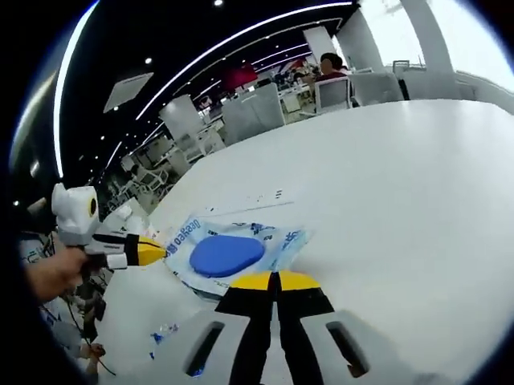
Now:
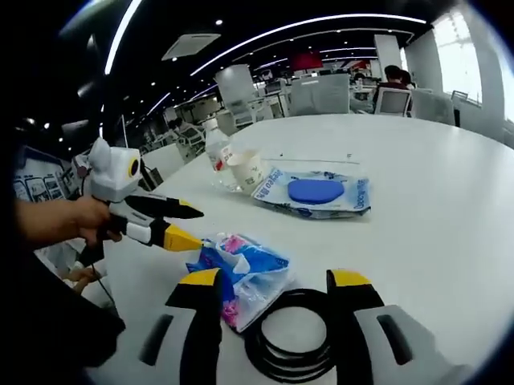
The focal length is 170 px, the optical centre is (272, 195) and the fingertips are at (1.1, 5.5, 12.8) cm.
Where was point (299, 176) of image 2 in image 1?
[218, 231]
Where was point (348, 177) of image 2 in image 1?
[275, 231]
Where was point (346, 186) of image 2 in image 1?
[269, 246]
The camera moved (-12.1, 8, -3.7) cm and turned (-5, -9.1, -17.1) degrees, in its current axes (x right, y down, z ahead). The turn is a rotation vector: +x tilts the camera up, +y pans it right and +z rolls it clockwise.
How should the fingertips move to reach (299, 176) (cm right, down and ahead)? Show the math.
Match in image 1: (218, 231)
Lens distortion: small
Corrected for the turn = (218, 231) rotated by (5, 9.1, 17.1) degrees = (241, 202)
Parallax in x = 241 − 299 = -58 px
Pixels from centre = 241 − 272 = -31 px
Depth = (focal length × move right − pixels from centre × move ahead) ÷ parallax = (170 × (-12.1) − (-31) × (-3.7)) ÷ (-58) = (-2057 − 114.7) ÷ (-58) = -2171.7 ÷ (-58) = 37.4 cm
Right of the camera = (x − centre x) × depth ÷ focal length = (299 − 272) × 37.4 ÷ 170 = 5.9 cm
Down from the camera = (y − centre y) × depth ÷ focal length = (176 − 195) × 37.4 ÷ 170 = -4.2 cm
From the fingertips = (right, down, depth) − fingertips = (5.9, -4.2, 37.4) − (1.1, 5.5, 12.8) = (4.8, -9.7, 24.6) cm
Between the fingers? no
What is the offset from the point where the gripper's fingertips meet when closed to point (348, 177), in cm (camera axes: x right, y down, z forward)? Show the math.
Match in image 1: (275, 231)
Lens distortion: too large to triangulate
Depth by eye ≈ 31.7 cm
Right of the camera ≈ 15.4 cm
Down from the camera ≈ -3.6 cm
From the fingertips = (right, down, depth) − fingertips = (15.4, -3.6, 31.7) − (1.1, 5.5, 12.8) = (14.3, -9.1, 18.9) cm
Between the fingers? no
